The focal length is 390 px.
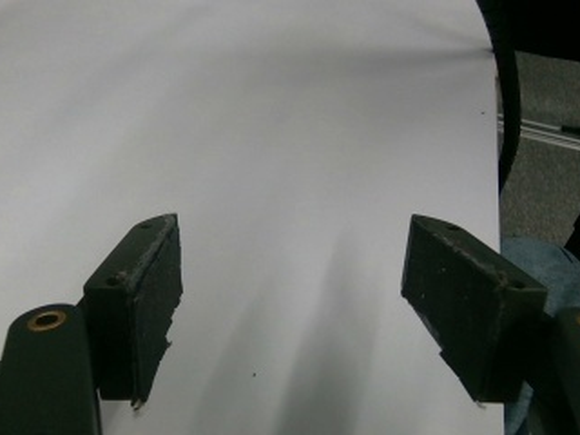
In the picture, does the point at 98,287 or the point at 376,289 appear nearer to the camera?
the point at 98,287

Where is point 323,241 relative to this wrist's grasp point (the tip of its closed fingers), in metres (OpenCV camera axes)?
(0.013, 0.002, 0.048)

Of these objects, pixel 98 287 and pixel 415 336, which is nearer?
pixel 98 287

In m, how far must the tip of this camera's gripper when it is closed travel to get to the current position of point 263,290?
0.040

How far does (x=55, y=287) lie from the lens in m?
0.140

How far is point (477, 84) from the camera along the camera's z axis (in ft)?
0.780

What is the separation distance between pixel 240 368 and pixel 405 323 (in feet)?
0.198

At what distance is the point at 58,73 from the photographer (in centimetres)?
21.9

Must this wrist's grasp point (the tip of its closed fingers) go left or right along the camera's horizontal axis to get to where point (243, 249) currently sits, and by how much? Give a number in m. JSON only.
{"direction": "left", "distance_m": 0.019}

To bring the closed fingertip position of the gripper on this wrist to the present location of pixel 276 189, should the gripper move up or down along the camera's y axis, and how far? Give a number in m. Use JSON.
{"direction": "up", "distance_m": 0.020}

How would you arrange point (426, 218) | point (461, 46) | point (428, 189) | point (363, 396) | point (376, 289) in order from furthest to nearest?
1. point (461, 46)
2. point (428, 189)
3. point (376, 289)
4. point (363, 396)
5. point (426, 218)

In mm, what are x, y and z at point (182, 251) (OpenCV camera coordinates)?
(-43, 13, 154)

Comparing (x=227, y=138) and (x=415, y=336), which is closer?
(x=415, y=336)

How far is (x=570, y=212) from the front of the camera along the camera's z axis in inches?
42.67

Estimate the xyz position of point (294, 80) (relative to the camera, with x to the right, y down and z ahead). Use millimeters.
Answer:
(2, -79, 228)

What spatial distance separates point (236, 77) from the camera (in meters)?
0.227

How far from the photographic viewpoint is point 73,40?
240mm

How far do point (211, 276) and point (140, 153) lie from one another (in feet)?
0.253

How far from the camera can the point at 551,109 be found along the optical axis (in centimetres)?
135.1

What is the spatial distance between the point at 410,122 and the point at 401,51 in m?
0.070

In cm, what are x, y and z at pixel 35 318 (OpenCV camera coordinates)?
(-4.4, 1.8, 6.5)

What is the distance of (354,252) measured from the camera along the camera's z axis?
0.160m

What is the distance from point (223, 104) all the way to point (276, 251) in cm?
9.7

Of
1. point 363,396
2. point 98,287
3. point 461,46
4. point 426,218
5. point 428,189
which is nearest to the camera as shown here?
point 98,287

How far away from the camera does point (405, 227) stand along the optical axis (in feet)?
0.557

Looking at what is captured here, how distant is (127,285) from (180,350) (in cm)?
7.3

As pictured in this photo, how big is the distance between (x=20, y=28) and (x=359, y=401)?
0.297m
